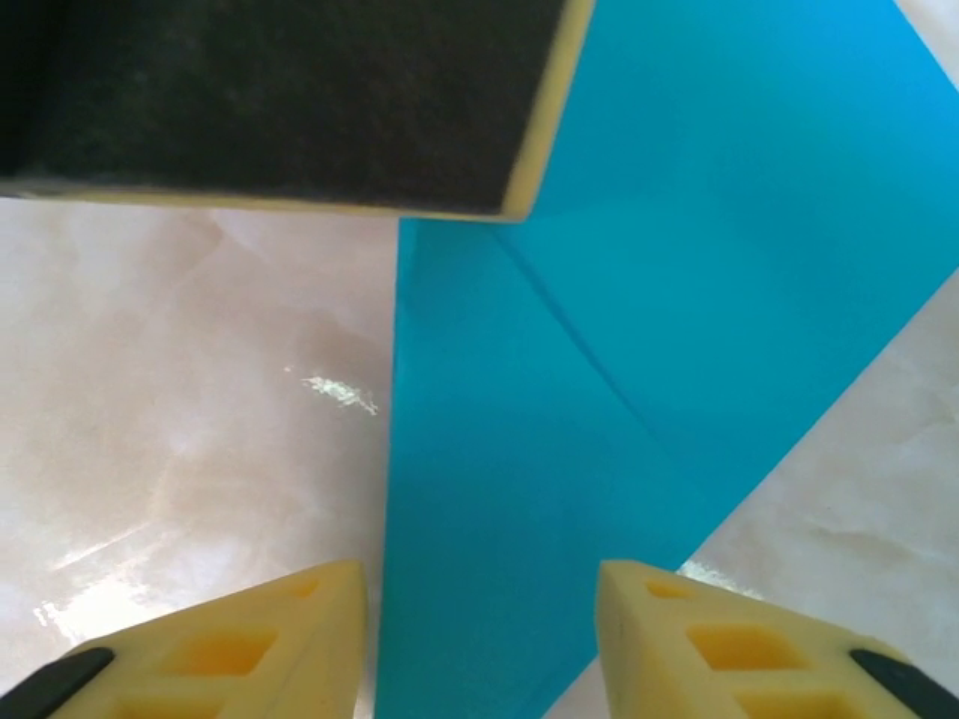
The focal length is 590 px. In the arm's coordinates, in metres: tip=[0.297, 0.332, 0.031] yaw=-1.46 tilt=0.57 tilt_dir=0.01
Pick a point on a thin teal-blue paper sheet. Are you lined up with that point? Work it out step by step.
Thin teal-blue paper sheet: pixel (615, 358)
Spot straight below the gripper: (475, 561)
Gap right in the image ≈ 0.028 m
Gap up in the image ≈ 0.039 m
Image right, in the arm's axes = (cos(yaw), sin(yaw)) = (cos(-1.46), sin(-1.46)) = (0.111, -0.994)
Image up, in the arm's axes = (-sin(yaw), cos(yaw)) = (0.994, 0.111)
Move = gap right * image right + gap up * image up = 0.028 * (0.111, -0.994) + 0.039 * (0.994, 0.111) = (0.042, -0.024) m
New position = tip + move = (0.297, 0.332) + (0.042, -0.024) = (0.339, 0.308) m
Length of the move = sqrt(0.042^2 + (-0.024)^2) = 0.048 m
Lined up (within 0.02 m)? 0.048 >= 0.02, so no
